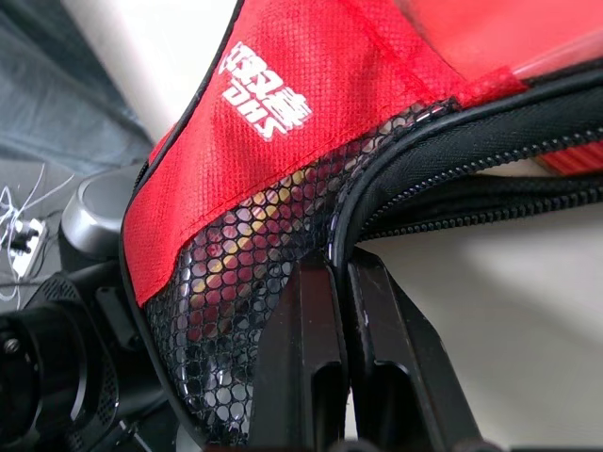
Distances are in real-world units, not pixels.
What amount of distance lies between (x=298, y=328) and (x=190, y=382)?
2.12 inches

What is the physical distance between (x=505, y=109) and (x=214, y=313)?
0.086m

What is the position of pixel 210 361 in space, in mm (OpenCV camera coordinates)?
(-23, 37, 101)

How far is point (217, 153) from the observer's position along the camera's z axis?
4.26 inches

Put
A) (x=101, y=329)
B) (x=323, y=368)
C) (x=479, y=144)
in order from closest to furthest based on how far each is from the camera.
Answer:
(x=323, y=368)
(x=479, y=144)
(x=101, y=329)

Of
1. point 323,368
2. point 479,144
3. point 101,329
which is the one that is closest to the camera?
point 323,368

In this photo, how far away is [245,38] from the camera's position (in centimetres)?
10.2

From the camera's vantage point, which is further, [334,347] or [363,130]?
[363,130]

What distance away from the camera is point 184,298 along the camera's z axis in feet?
0.339

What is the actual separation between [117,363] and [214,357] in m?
0.083

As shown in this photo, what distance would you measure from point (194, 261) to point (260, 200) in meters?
0.026

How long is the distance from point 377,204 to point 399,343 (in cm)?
3.7

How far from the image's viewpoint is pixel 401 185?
90mm

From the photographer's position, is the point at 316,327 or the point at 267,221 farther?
the point at 267,221

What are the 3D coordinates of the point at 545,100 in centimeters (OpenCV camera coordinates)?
(5.3, -2.7, 7.9)

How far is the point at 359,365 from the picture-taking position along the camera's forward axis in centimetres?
6.4

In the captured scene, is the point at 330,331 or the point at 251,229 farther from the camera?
the point at 251,229

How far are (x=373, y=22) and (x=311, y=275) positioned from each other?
6.9cm

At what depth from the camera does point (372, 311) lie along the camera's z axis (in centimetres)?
6.9

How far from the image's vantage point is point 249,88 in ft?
0.334

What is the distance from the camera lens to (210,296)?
102mm

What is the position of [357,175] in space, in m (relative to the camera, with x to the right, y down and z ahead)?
(0.014, -0.012, 0.087)

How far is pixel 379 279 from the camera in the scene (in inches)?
2.97
